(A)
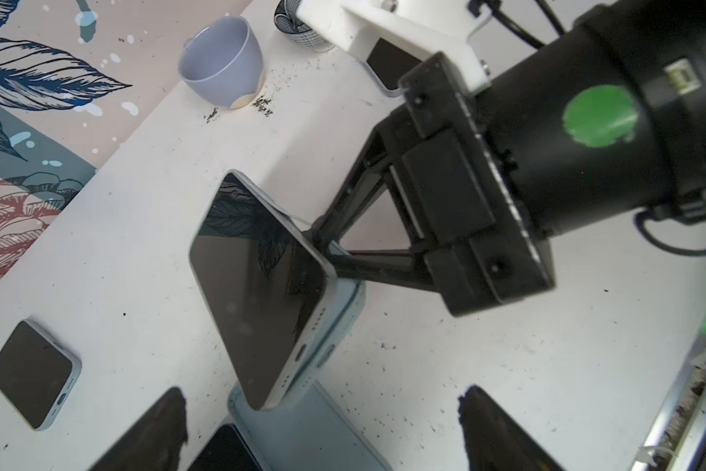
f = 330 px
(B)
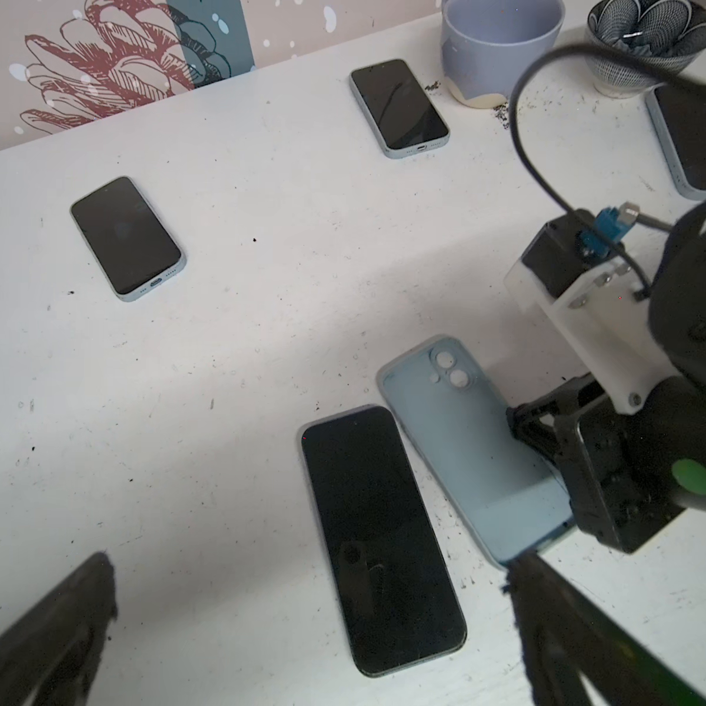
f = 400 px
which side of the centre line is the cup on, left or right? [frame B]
right
